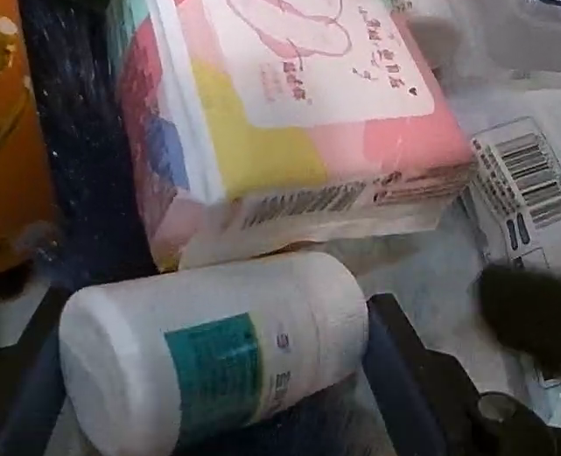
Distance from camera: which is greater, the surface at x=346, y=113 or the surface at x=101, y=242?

the surface at x=101, y=242

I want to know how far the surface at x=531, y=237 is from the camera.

15.0 cm

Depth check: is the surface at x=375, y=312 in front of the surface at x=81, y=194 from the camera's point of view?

yes

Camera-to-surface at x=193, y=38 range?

10.0 cm

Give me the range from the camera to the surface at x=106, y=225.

13.6 cm

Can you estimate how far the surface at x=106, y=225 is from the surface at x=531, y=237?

12.2 cm

